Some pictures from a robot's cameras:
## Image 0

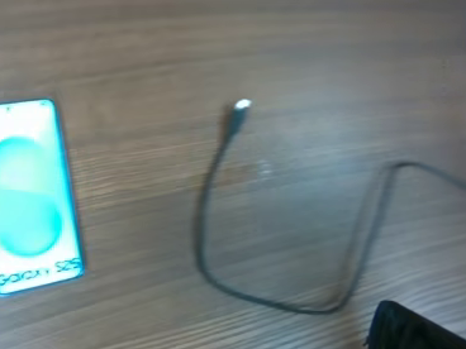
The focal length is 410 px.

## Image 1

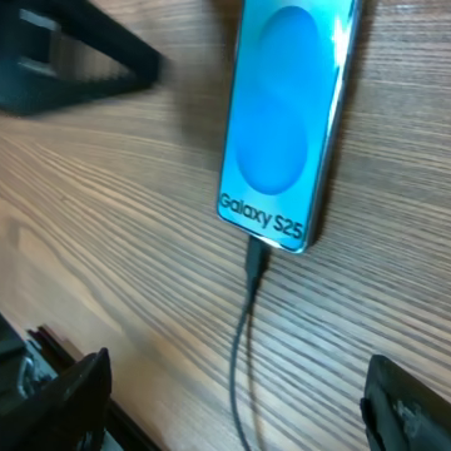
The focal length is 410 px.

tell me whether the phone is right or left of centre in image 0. left
